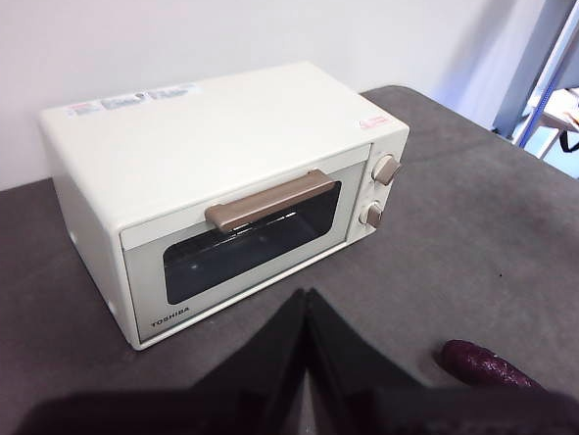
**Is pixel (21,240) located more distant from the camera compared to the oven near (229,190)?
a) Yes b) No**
a

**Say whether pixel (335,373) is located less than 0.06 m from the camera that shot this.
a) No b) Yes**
a

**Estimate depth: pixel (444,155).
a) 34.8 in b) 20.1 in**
a

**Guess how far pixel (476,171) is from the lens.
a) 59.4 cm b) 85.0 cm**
b

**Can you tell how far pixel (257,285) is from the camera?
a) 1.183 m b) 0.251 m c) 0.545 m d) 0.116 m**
c

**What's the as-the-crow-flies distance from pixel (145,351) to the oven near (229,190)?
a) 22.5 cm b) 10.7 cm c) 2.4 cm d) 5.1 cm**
a

